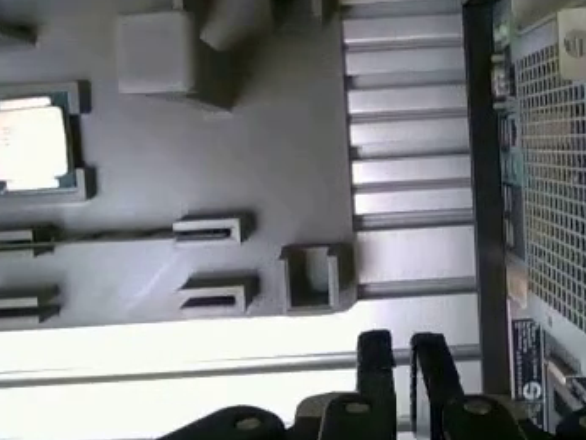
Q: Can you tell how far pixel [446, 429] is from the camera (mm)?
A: 109 mm.
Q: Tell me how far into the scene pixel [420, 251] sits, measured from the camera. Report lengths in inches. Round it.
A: 15 in.
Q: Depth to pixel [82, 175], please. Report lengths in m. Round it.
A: 0.36 m.
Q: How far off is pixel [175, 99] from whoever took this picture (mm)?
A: 268 mm.
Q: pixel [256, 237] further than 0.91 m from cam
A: No.
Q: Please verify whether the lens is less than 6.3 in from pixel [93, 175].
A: No.
